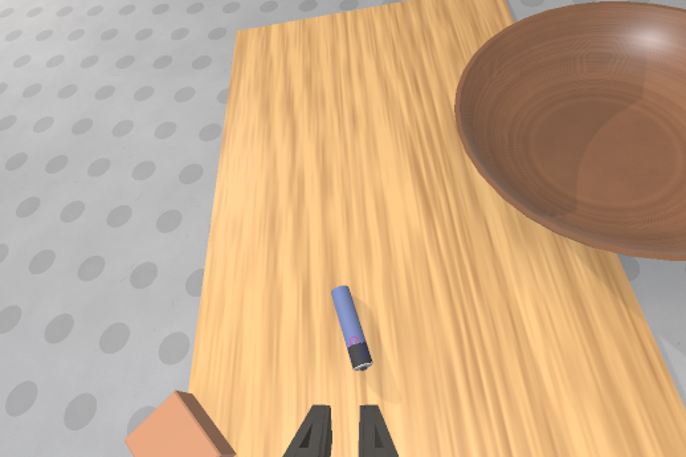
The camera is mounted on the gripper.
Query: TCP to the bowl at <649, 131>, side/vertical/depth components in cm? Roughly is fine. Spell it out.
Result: right by eighteen centimetres, then up by nine centimetres, then forward by fifteen centimetres
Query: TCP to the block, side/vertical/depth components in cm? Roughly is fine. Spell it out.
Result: left by eight centimetres, then down by four centimetres, then forward by two centimetres
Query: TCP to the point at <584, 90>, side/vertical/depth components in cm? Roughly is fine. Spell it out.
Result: right by fifteen centimetres, then up by eleven centimetres, then forward by eighteen centimetres
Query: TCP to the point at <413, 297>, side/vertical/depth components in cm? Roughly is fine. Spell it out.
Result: right by three centimetres, then up by zero centimetres, then forward by eight centimetres
